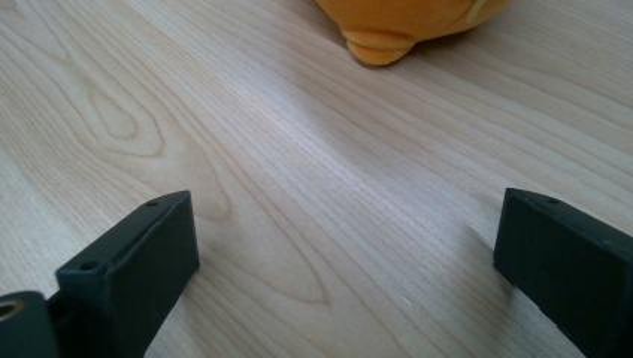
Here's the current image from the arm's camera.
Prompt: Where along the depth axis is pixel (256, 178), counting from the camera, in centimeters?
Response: about 11.1cm

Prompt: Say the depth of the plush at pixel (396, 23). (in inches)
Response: about 4.5in

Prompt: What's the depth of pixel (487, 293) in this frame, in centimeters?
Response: about 9.4cm

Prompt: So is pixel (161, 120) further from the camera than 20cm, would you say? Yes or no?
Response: no

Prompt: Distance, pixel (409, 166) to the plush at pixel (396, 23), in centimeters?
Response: about 5.1cm

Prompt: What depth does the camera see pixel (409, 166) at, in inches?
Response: about 4.5in

